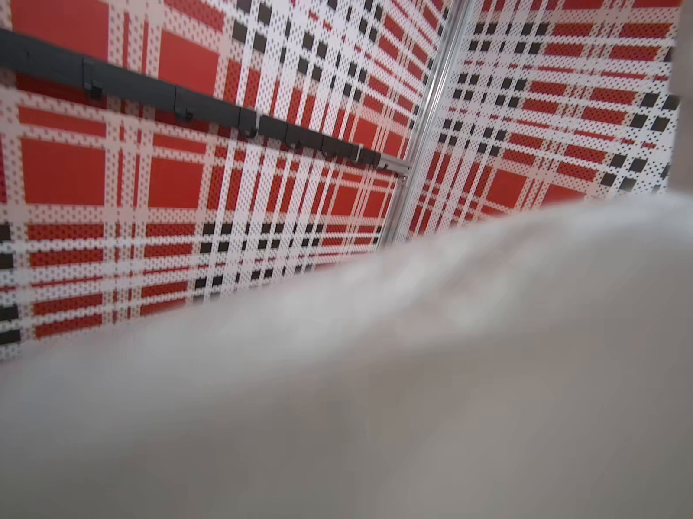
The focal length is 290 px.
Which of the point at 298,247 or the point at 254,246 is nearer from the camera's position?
the point at 254,246

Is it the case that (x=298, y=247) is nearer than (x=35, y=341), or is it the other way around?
(x=35, y=341)

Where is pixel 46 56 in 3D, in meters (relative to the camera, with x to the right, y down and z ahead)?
(-0.269, -0.170, 0.275)

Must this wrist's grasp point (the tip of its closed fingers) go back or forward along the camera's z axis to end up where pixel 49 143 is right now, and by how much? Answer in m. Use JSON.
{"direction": "forward", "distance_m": 0.236}

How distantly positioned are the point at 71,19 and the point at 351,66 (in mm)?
390

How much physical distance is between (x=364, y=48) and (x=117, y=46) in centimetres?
39.3

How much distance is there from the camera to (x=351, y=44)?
52.5cm

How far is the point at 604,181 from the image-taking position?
1.779 feet

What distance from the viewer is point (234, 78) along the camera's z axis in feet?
1.381

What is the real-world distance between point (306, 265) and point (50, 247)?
433mm

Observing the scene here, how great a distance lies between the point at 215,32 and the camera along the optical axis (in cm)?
38.2

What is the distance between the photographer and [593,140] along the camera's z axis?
548 millimetres

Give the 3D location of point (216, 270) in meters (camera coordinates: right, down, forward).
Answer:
(-0.238, 0.018, 0.553)

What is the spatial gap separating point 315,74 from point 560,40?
50.7cm

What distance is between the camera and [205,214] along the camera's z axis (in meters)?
0.488

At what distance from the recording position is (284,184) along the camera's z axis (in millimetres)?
563

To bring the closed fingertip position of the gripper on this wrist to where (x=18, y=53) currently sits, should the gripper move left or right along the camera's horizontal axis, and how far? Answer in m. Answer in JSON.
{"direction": "left", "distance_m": 0.284}

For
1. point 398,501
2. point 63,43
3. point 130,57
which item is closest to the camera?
point 398,501

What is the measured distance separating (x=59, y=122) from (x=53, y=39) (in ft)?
0.241

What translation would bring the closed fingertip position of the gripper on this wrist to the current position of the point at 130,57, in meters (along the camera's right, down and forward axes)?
(-0.246, -0.263, 0.245)

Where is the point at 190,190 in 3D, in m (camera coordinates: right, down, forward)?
(-0.234, -0.098, 0.453)

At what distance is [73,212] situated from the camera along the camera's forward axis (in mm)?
372

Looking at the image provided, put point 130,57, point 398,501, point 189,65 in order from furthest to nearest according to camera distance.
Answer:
point 189,65, point 130,57, point 398,501

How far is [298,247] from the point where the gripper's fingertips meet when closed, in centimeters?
58.9

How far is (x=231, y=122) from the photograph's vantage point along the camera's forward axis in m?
0.407

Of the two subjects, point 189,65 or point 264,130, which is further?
point 264,130

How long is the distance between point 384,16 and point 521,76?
32.4 centimetres
